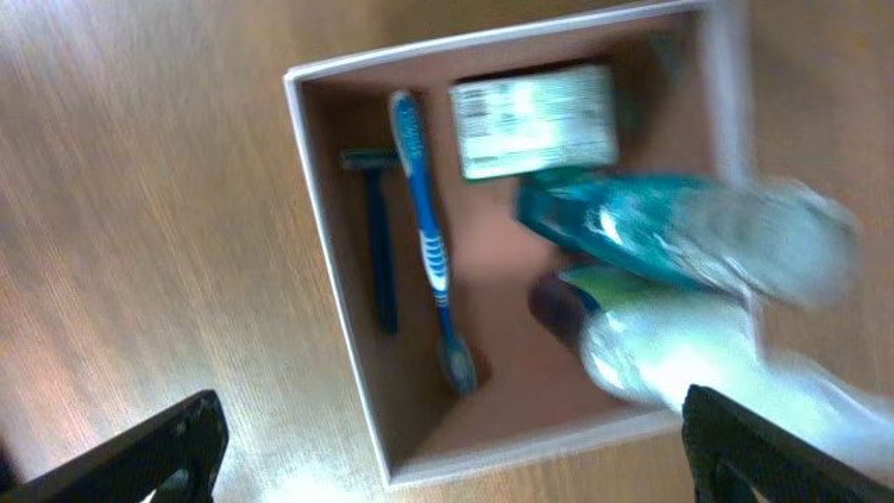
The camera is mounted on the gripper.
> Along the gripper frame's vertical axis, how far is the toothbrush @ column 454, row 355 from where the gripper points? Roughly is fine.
Down: 4 in.
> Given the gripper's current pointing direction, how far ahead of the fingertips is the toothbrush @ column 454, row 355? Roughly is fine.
Approx. 7 in.
